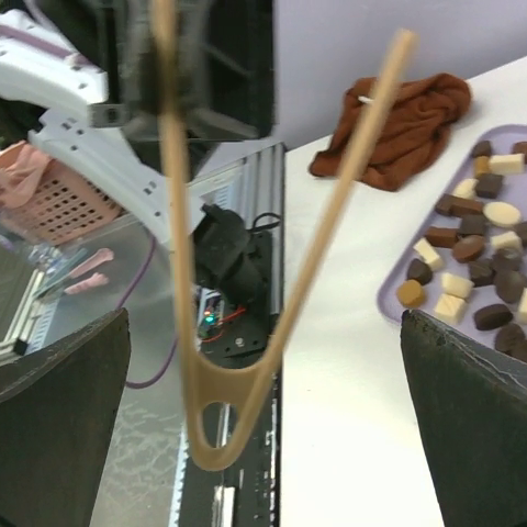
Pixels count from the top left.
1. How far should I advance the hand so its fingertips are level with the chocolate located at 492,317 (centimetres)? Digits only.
16.7
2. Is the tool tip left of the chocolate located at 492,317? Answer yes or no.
Yes.
